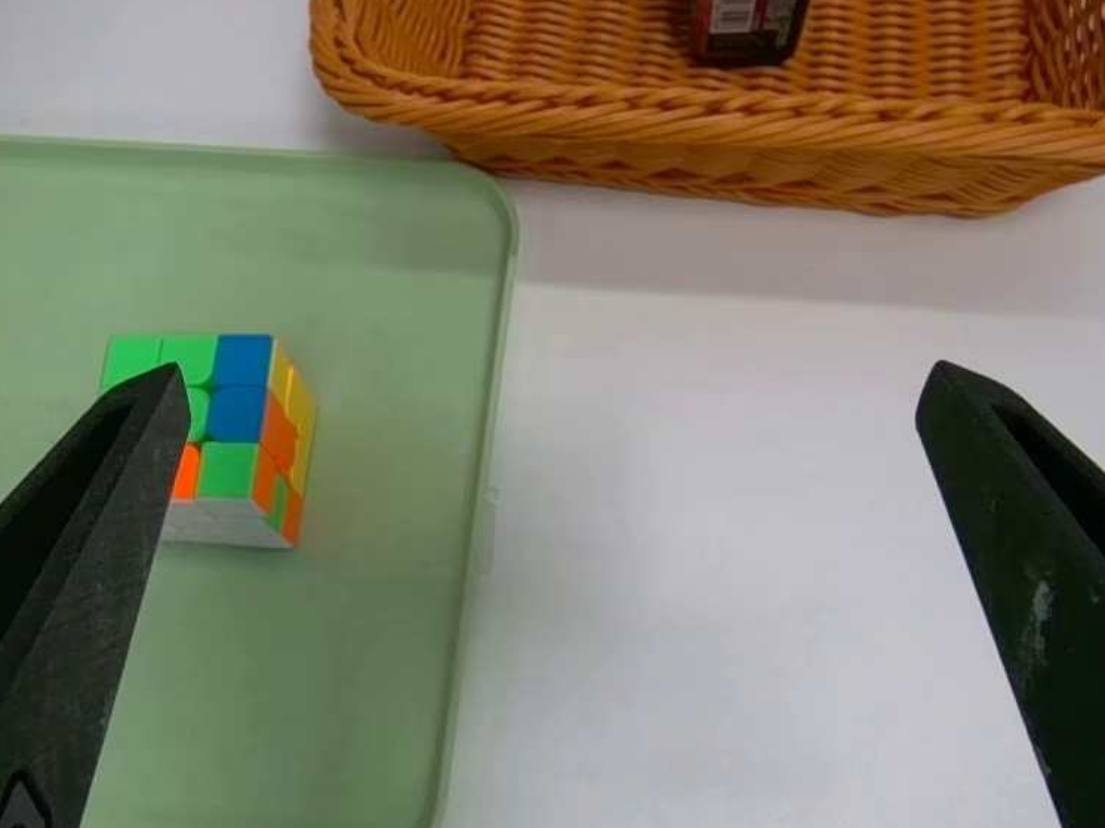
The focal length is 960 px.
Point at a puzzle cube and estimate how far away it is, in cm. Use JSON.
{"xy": [239, 498], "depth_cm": 29.0}
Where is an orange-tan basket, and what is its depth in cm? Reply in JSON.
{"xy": [1042, 42], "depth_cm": 37.3}
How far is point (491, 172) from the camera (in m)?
0.389
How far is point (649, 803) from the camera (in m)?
0.301
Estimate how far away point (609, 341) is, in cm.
36.1
